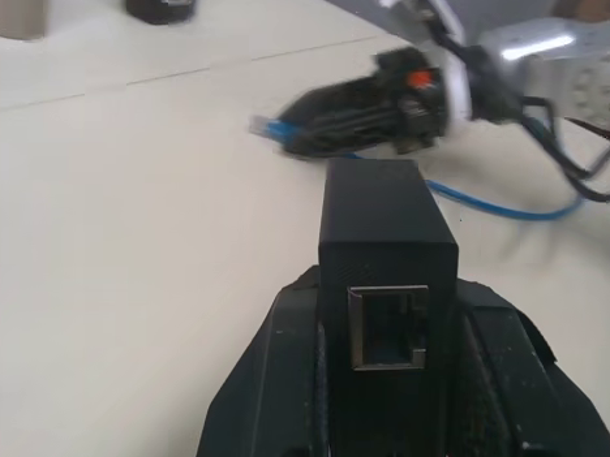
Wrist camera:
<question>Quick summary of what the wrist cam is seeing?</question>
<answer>A black gripper part sits in the foreground over a whitish surface, with a blurry robot arm behind it whose black gripper is at a blue cable.</answer>
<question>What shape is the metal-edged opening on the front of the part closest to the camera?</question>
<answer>Roughly square</answer>
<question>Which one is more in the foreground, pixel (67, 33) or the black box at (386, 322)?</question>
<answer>the black box at (386, 322)</answer>
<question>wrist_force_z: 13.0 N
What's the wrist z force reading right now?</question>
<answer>13.0 N</answer>
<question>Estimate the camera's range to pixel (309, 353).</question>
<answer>0.069 m</answer>
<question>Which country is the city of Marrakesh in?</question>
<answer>Marrakesh is in Morocco.</answer>
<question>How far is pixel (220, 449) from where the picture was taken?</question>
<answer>0.060 m</answer>
